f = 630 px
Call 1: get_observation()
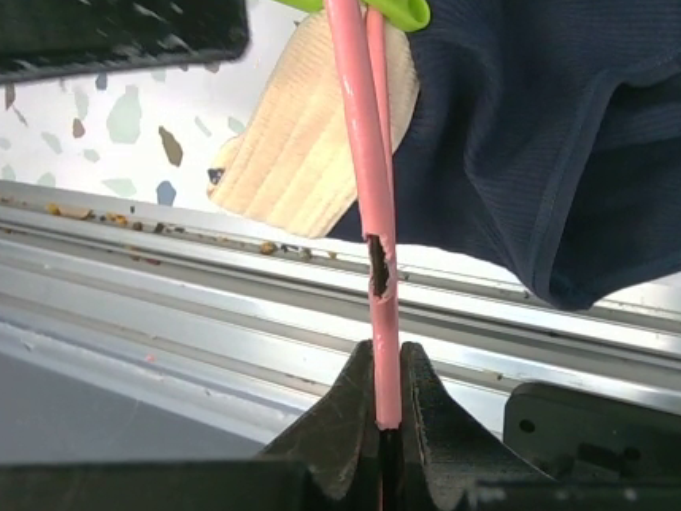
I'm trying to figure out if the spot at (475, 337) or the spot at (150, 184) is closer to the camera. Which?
The spot at (475, 337)

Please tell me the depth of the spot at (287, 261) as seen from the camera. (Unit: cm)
29.9 cm

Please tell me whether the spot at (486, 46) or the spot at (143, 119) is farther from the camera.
The spot at (143, 119)

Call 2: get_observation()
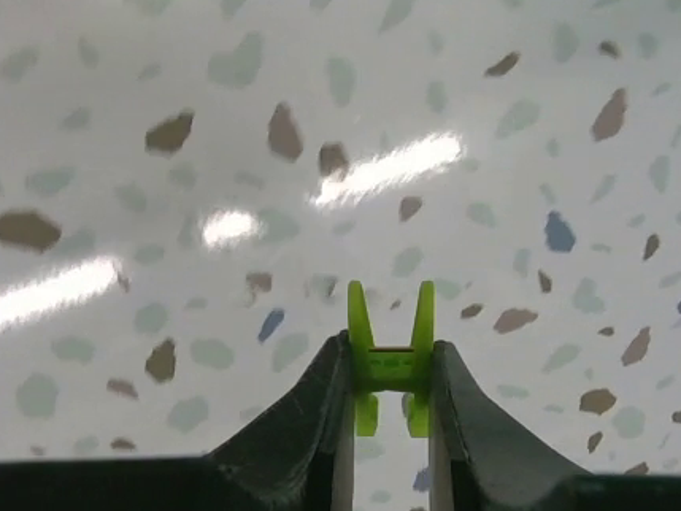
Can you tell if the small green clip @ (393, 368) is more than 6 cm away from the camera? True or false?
True

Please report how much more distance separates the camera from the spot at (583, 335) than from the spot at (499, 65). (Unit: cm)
5.3 cm

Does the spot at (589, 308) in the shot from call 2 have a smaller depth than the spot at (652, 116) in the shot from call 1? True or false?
False

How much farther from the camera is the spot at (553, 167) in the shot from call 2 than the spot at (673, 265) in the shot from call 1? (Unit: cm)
6.4 cm

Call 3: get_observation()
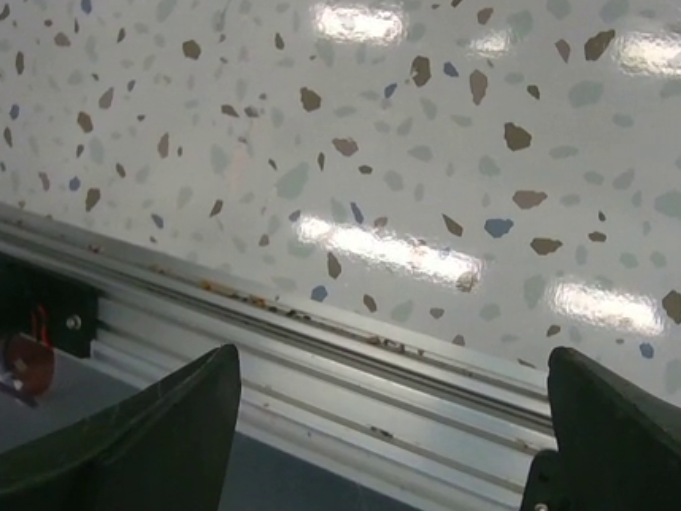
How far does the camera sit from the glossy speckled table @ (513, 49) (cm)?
37.5 cm

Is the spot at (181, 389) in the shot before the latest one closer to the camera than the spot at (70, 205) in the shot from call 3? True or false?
True

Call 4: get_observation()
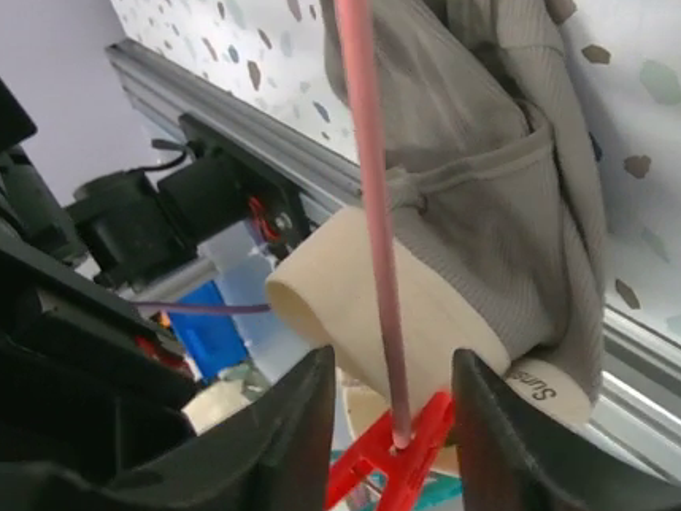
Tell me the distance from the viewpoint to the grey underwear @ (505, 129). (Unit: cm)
20.9 cm

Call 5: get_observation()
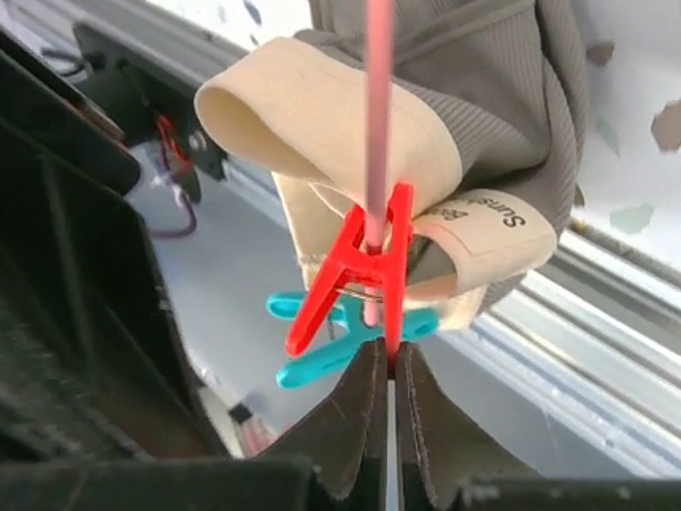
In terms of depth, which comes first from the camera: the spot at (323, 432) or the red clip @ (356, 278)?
The spot at (323, 432)

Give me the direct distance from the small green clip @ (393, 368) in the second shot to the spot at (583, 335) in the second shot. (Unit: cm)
18.7 cm

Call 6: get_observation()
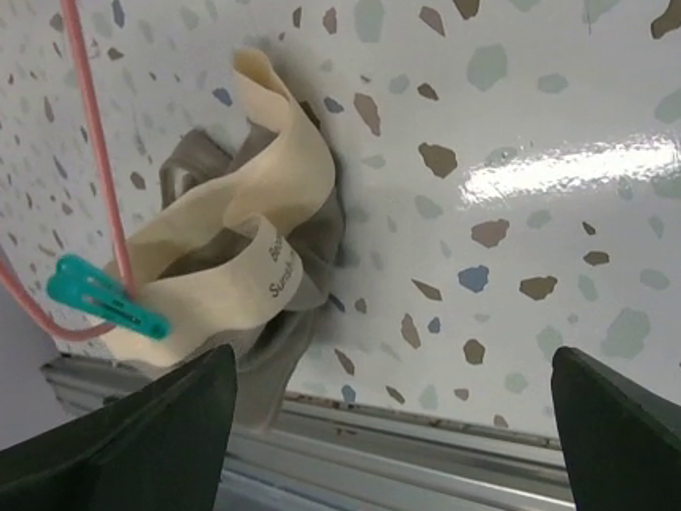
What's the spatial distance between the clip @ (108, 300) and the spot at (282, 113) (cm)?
11.5 cm

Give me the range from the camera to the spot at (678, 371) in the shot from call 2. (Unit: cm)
31.0 cm

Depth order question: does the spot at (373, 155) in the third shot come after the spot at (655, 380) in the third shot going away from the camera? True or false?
True

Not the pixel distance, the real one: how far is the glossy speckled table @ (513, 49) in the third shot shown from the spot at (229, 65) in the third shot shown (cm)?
21.8 cm

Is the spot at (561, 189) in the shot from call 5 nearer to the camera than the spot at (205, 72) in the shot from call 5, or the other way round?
The spot at (561, 189) in the shot from call 5

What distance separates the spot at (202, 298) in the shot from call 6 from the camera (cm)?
26.1 cm

